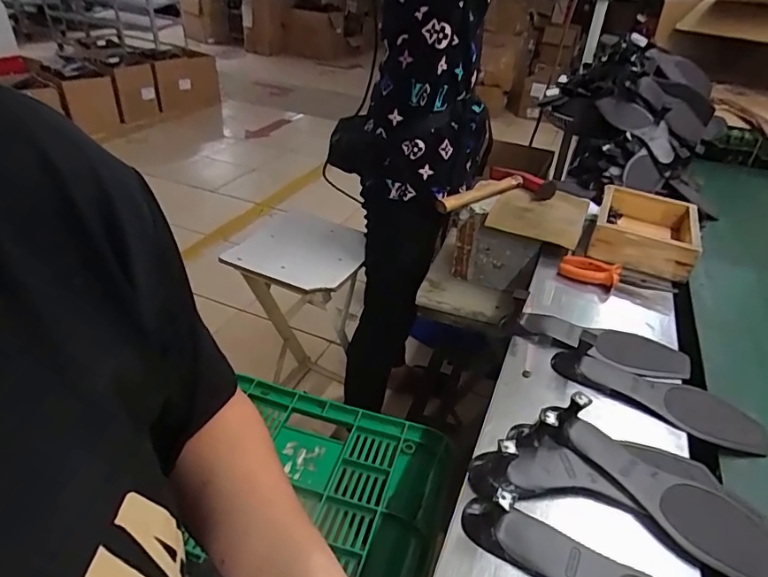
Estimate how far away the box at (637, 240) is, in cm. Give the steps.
Edge pixels: (596, 219), (701, 249)
Real span: about 18.0 cm
Span in pixels = sqrt((701 - 596)^2 + (249 - 219)^2) = 109 px
Focal length: about 490 px
Depth = focal length * real span / span in pixels = 490 * 18.0 / 109 = 80.9 cm
